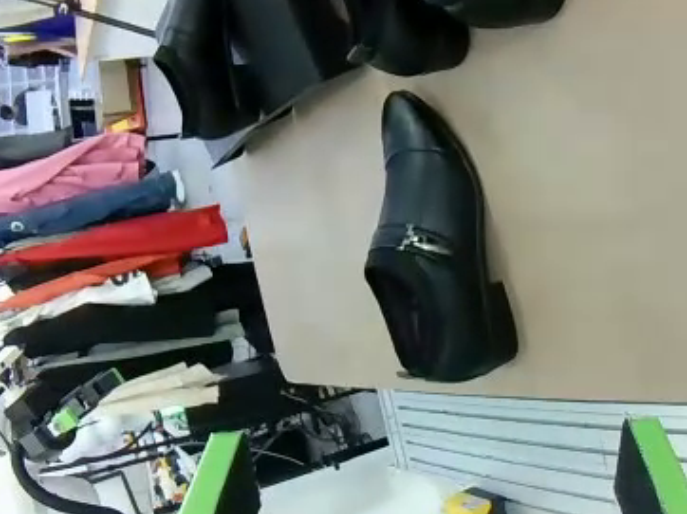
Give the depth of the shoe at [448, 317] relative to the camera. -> 22.2 inches
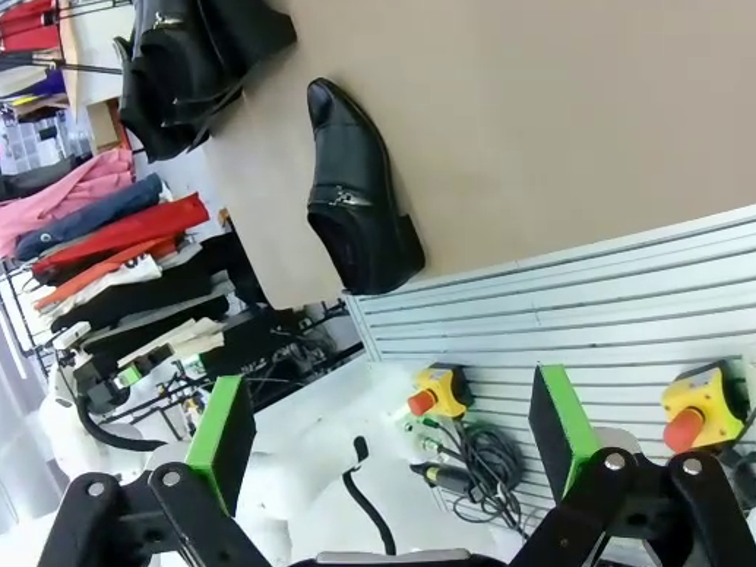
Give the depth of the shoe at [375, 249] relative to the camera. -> 23.4 inches
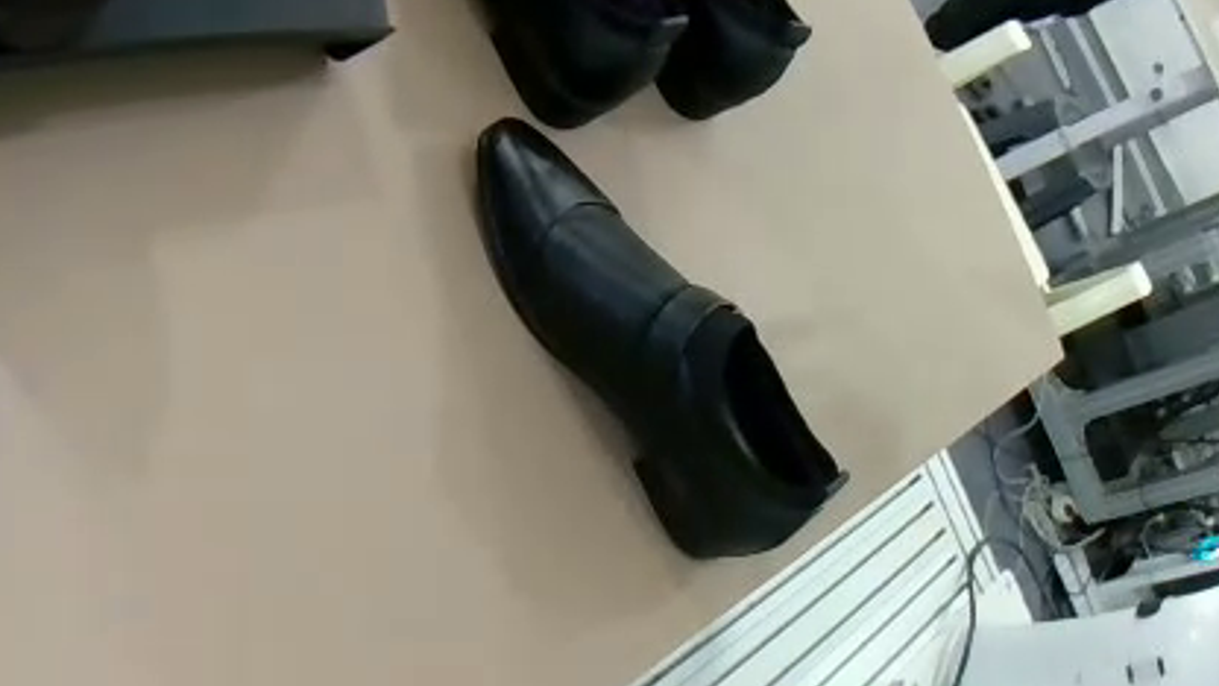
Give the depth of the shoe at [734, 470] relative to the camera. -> 21.1 inches
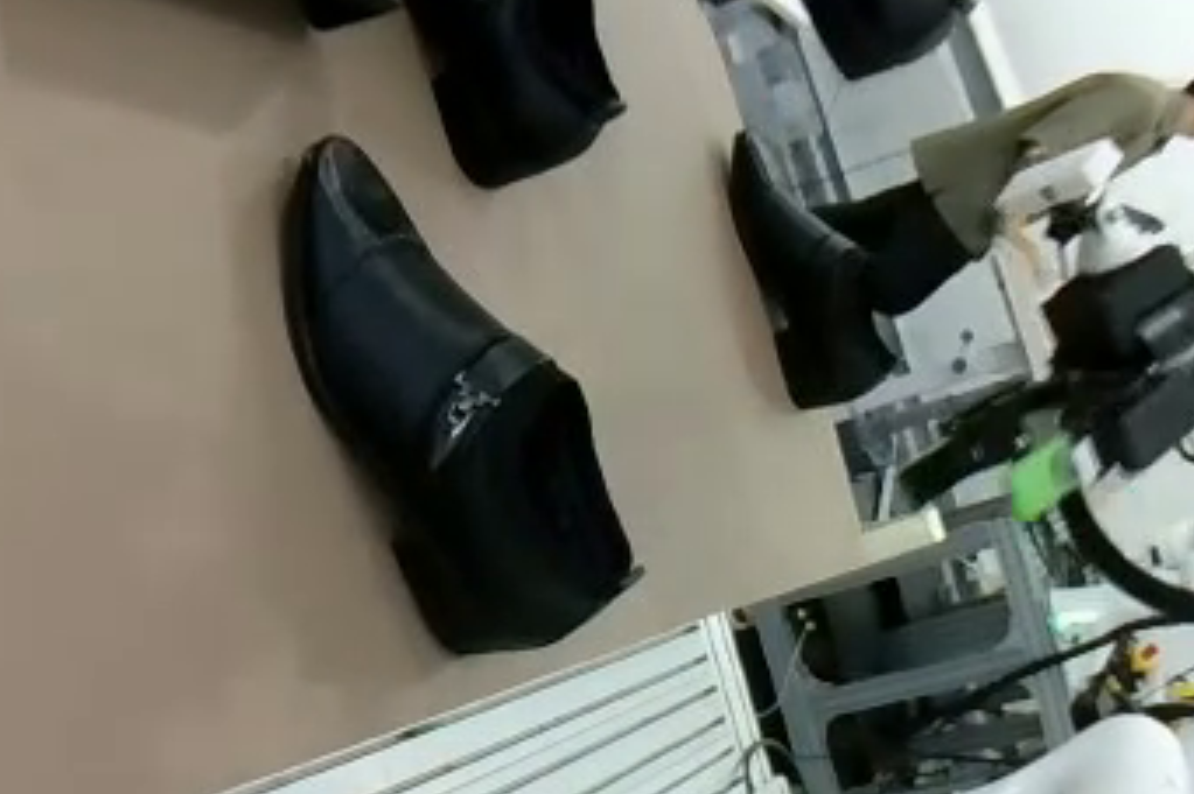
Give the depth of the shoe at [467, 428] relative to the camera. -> 22.5 inches
